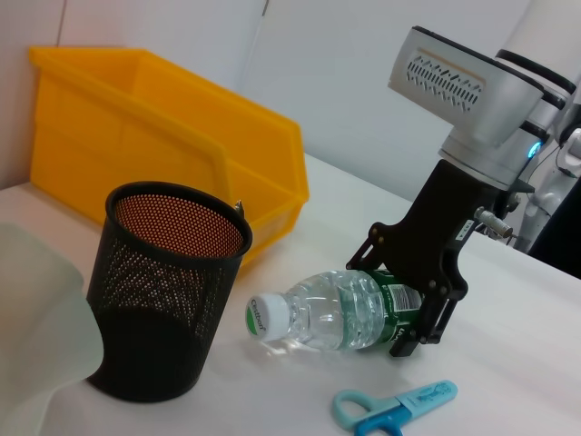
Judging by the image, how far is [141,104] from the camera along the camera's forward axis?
40.7 cm

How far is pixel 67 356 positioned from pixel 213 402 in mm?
101

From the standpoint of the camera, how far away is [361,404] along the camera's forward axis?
1.249ft

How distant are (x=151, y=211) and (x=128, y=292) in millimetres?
65

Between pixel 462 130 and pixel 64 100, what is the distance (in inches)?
11.83

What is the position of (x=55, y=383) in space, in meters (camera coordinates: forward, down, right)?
(0.255, 0.075, -0.104)

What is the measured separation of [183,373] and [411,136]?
1.910ft

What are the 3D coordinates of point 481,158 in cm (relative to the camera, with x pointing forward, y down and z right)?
(38.1, -4.2, 13.5)

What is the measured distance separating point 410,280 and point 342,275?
0.06 meters

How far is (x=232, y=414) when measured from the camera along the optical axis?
336mm

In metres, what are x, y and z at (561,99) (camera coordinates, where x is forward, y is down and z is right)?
(0.365, -0.079, 0.181)

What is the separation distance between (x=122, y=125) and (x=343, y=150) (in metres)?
0.48

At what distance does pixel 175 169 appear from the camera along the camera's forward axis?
41.1 cm

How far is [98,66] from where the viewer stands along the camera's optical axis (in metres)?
0.50

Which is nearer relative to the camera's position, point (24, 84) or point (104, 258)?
point (104, 258)

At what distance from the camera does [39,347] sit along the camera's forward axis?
289 millimetres

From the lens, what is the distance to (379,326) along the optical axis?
41.1 centimetres

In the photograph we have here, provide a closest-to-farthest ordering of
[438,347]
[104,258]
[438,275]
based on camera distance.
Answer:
[104,258] → [438,275] → [438,347]

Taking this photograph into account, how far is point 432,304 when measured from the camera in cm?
41.5

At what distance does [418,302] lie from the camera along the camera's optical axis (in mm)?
432

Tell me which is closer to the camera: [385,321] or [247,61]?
[385,321]

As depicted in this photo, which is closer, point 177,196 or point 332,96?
point 177,196

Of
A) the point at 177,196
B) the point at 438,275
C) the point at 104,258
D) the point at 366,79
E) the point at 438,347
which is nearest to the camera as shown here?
the point at 104,258
